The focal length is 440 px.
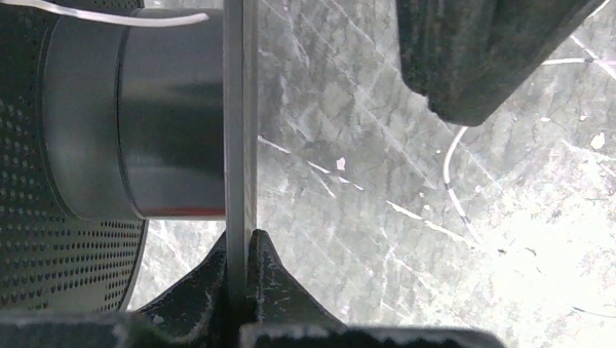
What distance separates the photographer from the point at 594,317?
0.276 metres

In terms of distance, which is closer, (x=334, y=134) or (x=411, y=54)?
(x=411, y=54)

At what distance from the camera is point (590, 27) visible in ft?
0.804

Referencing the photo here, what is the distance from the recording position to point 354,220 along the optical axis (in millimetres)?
302

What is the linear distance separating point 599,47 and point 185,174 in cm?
22.8

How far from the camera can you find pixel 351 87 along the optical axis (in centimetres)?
28.3

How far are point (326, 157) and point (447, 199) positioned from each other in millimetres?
79

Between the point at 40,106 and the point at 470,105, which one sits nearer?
the point at 470,105

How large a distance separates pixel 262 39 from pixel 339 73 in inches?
2.20

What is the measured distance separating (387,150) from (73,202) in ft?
0.637

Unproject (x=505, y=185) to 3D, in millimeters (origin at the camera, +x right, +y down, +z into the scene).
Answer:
(116, 7, 273)

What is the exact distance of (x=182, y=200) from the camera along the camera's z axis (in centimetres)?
15.0

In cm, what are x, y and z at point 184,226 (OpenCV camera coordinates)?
(-9.7, 4.1, 33.9)

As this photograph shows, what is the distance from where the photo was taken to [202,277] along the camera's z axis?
96 millimetres

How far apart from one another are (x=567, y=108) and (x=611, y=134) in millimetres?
26

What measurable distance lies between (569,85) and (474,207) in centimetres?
8.3

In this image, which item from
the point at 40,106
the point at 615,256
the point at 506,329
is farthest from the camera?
the point at 506,329

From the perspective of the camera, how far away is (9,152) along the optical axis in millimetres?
119

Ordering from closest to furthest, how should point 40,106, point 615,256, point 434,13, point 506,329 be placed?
point 434,13, point 40,106, point 615,256, point 506,329

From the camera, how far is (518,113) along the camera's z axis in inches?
10.33

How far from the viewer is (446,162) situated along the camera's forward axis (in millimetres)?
278

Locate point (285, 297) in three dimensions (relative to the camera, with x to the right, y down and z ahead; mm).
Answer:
(-4, 24, 87)

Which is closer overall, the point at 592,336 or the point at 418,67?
the point at 418,67
